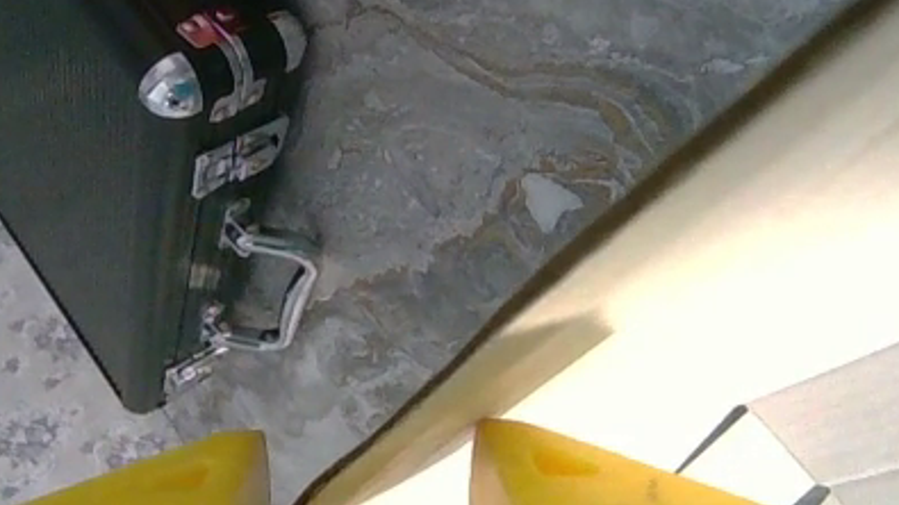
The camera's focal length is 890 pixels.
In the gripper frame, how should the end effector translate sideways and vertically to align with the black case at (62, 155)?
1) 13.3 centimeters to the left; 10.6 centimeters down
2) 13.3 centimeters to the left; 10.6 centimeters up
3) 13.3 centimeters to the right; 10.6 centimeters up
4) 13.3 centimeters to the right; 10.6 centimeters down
1
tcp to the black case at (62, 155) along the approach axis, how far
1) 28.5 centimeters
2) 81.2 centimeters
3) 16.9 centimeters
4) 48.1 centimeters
1
